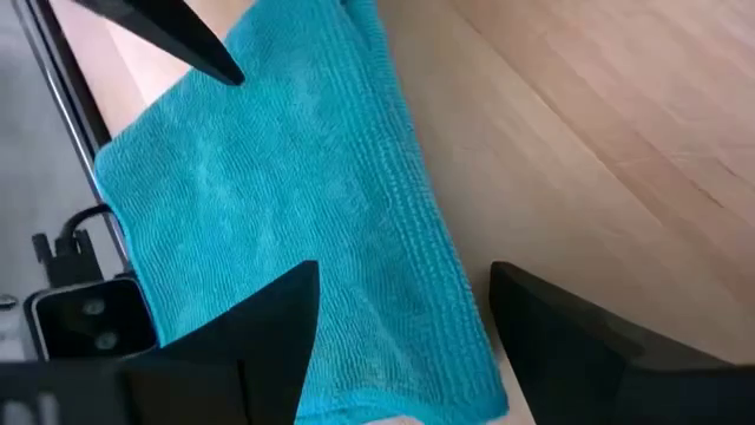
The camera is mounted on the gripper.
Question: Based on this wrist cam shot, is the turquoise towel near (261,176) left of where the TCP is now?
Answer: yes

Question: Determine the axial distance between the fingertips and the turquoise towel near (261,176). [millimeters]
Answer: The gripper's remaining advance to be level with the turquoise towel near (261,176) is 45 millimeters.

